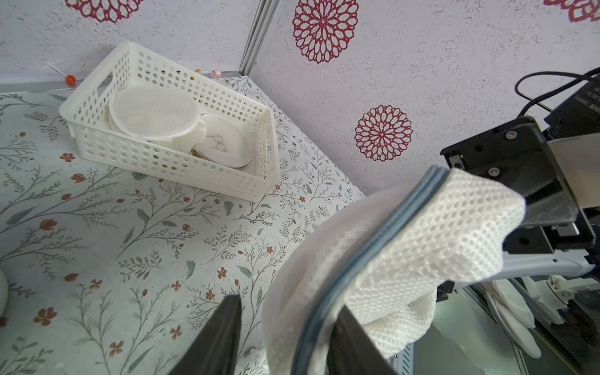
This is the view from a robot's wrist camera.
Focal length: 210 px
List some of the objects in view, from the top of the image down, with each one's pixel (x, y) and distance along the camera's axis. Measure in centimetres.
- white plastic basket: [85, 111]; 31.8 cm
- white round lid: [144, 112]; 40.6 cm
- white round lid: [225, 144]; 51.0 cm

